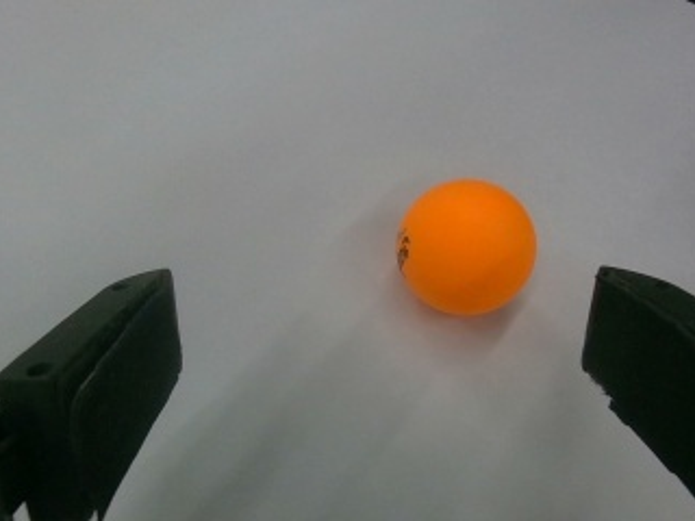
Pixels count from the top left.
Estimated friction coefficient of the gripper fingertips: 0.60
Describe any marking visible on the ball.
The ball has a small dark printed mark near its left edge.
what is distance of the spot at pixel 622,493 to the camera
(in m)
0.13 metres
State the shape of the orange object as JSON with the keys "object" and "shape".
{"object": "orange ball", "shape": "sphere"}
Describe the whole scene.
An orange ball rests on a plain, pale grey surface, with soft shadows around it. Two dark gripper fingers reach in from the lower left and the right side of the view, and the ball lies between them, nearer the right one.
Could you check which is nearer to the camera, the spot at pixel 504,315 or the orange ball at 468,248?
the orange ball at 468,248
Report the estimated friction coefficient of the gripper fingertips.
The estimated friction coefficient of the gripper fingertips is 0.60.
